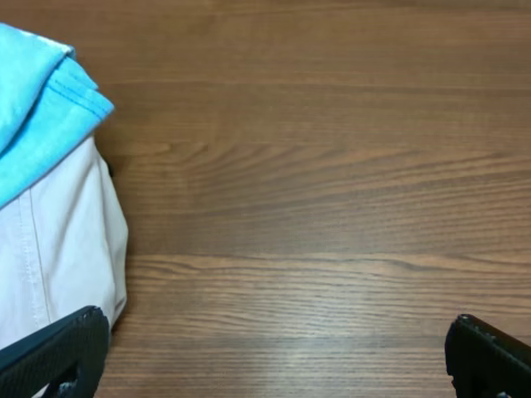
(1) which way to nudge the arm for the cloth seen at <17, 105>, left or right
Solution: Left
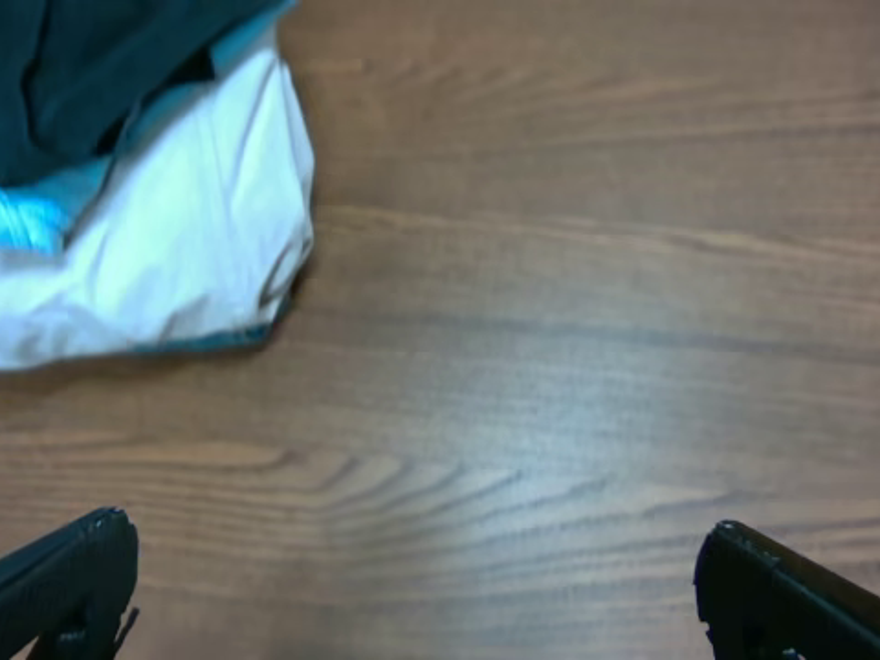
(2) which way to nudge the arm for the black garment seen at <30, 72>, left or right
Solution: Left
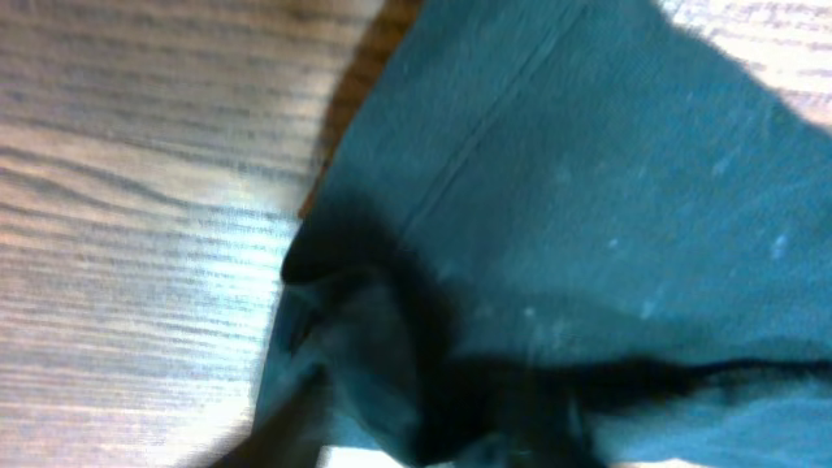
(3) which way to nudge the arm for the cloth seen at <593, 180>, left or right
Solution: Right
